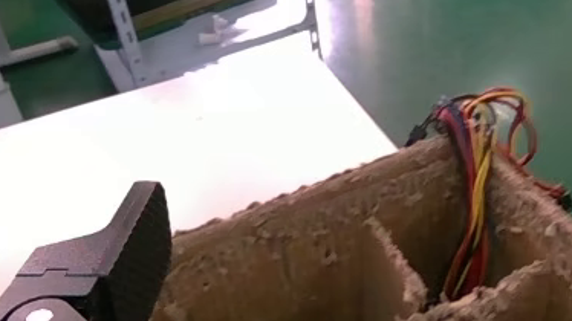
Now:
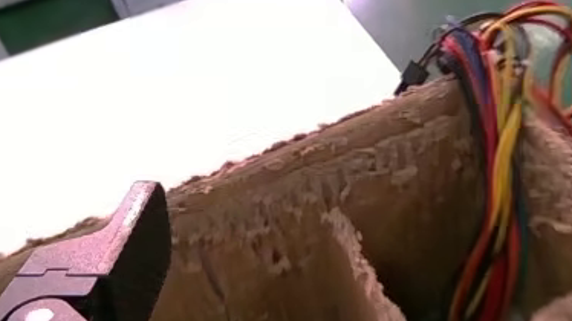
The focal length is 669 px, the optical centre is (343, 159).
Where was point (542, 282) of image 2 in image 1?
[504, 267]
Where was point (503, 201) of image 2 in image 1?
[479, 216]
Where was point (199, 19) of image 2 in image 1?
[214, 86]
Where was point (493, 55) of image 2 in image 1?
[471, 122]
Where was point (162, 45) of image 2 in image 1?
[183, 107]
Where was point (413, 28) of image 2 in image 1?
[386, 99]
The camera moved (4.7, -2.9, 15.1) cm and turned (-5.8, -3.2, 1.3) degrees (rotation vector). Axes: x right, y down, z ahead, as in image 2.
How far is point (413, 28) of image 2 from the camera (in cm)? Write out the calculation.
Match in image 1: (386, 99)
Lens distortion: small
With the camera's turn undone = (386, 99) rotated by (5.8, 3.2, -1.3) degrees = (422, 28)
Shift in x = 422 − 413 = 9 px, too small to triangulate
Depth ≈ 200.3 cm
